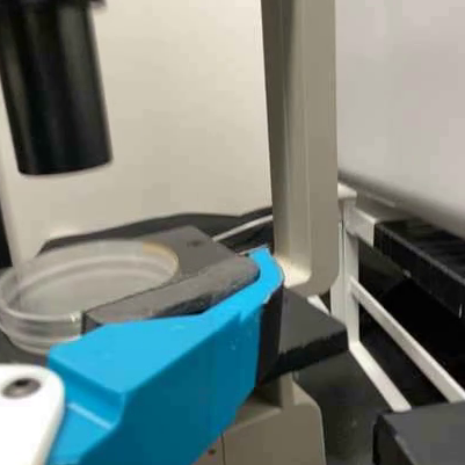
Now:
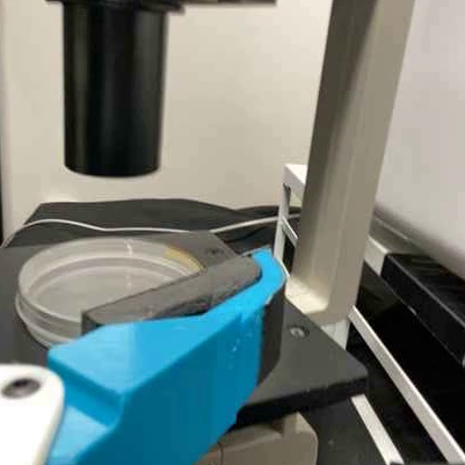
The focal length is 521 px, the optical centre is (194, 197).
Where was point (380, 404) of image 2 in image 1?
[401, 377]
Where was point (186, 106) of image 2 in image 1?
[172, 122]
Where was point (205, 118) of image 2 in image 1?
[194, 131]
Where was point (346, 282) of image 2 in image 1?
[325, 250]
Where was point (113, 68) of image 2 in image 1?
[44, 69]
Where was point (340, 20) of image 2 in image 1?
out of view
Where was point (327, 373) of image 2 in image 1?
[307, 334]
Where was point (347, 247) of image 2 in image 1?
[319, 214]
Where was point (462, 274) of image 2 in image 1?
[445, 226]
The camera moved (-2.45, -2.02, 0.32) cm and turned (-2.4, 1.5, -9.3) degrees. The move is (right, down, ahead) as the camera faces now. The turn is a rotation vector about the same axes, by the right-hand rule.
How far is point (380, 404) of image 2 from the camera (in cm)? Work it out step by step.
Same point in image 1: (401, 377)
Lens distortion: small
With the camera's turn undone = (401, 377) rotated by (2.4, -1.5, 9.3) degrees = (353, 381)
Shift in x = 353 - 380 = -27 px
Pixels from centre = 353 - 194 = 159 px
Depth = (focal length * move right - pixels from centre * move ahead) / shift = (521 * (-2.45) - 159 * 0.32) / (-27) = (-1276.45 - 50.88) / (-27) = -1327.33 / (-27) = 49.2 cm
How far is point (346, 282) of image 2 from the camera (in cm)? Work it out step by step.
Same point in image 1: (325, 250)
Lens distortion: small
With the camera's turn undone = (325, 250) rotated by (2.4, -1.5, 9.3) degrees = (302, 247)
Shift in x = 302 - 346 = -44 px
Pixels from centre = 302 - 194 = 108 px
Depth = (focal length * move right - pixels from centre * move ahead) / shift = (521 * (-2.45) - 108 * 0.32) / (-44) = (-1276.45 - 34.56) / (-44) = -1311.01 / (-44) = 29.8 cm
